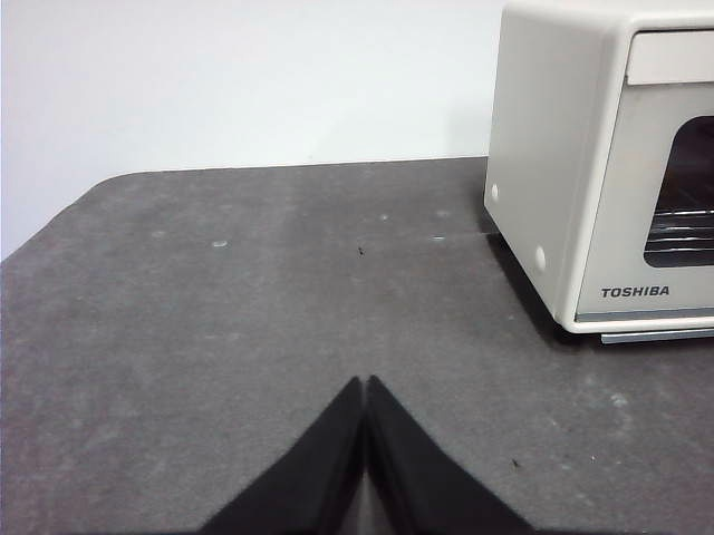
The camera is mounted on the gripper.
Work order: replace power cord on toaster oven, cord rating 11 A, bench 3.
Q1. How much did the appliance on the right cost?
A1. Can't tell from the photo

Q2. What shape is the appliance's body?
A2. Boxy, with rounded edges

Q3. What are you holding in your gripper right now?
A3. Nothing

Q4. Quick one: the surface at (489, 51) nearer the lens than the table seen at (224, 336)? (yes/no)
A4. no

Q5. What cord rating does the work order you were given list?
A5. The work order lists a cord rating of 11 A.

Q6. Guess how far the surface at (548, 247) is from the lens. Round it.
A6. about 33 cm

